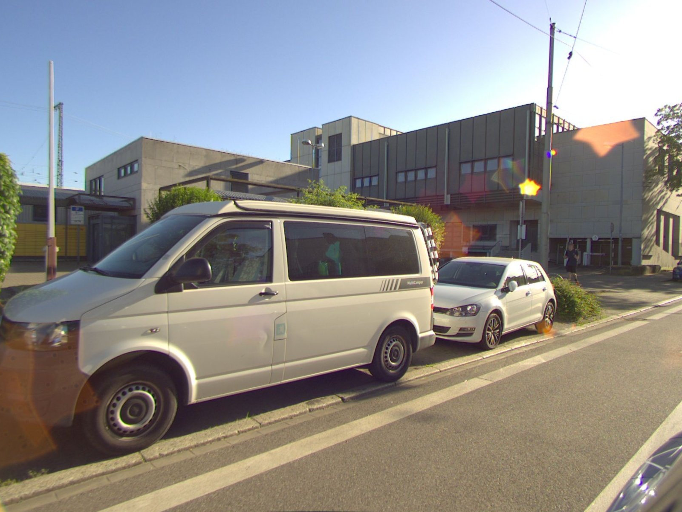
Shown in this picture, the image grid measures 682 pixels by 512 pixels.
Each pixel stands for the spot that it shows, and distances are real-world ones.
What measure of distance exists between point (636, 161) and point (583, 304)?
30612 mm

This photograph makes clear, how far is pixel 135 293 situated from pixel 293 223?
1656 millimetres

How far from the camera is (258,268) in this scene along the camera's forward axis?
4240 mm

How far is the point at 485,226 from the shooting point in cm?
4743

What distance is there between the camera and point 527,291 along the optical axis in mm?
8019

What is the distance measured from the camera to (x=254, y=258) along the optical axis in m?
4.41

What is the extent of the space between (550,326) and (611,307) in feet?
16.7

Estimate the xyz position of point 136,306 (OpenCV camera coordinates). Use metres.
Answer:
(-1.57, 0.37, 3.16)

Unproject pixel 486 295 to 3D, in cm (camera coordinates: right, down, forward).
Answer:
(235, 62, 705)

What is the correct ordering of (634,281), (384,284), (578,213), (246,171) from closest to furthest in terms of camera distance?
(384,284), (634,281), (246,171), (578,213)

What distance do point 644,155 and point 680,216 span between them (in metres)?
15.8

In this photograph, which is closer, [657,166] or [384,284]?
[384,284]

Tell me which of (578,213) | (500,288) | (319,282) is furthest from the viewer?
(578,213)

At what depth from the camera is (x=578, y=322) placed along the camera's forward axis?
32.5 ft

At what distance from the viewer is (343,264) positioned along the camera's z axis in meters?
4.55

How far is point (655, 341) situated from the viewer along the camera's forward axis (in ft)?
25.7

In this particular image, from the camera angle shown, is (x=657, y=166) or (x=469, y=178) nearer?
(x=657, y=166)

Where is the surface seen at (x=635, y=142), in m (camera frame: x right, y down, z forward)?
(23.13, -8.60, 34.65)

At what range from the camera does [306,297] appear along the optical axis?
4.20 metres

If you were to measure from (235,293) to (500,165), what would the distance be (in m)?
47.8

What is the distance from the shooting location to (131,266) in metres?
3.36

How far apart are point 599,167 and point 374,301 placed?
38691 millimetres

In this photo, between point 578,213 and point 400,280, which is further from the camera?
point 578,213
